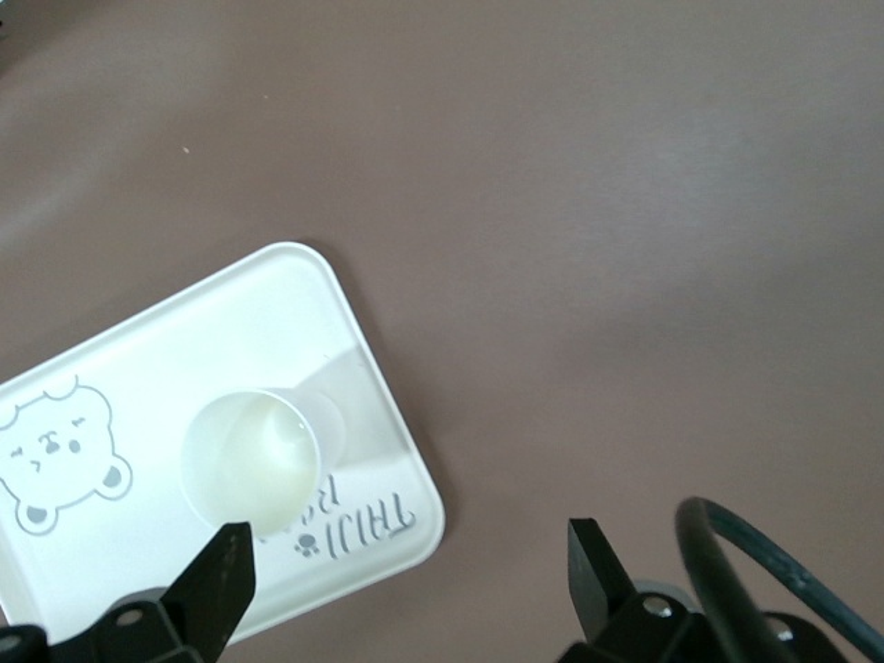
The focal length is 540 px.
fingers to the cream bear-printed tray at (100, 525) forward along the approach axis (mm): 196
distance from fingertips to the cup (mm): 203
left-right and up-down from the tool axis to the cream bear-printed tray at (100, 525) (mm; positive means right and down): [-227, 97]
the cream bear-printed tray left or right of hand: left
